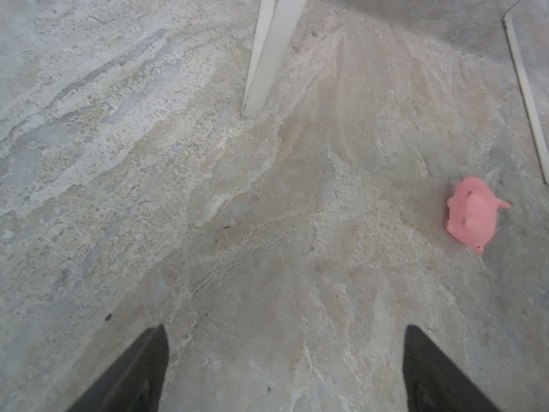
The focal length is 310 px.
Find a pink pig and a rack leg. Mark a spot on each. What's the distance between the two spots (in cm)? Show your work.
Pink pig: at (471, 212), depth ≈ 21.7 cm
Rack leg: at (278, 23), depth ≈ 15.0 cm
Offset in the image plane ≈ 16.4 cm
Depth offset = 21.7 - 15.0 = 6.7 cm
Distance = √(offset in the image plane² + depth offset²) = √(16.4² + 6.7²) = 17.7 cm
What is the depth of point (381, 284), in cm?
20.5
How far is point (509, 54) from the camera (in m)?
0.346
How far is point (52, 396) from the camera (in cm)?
14.2
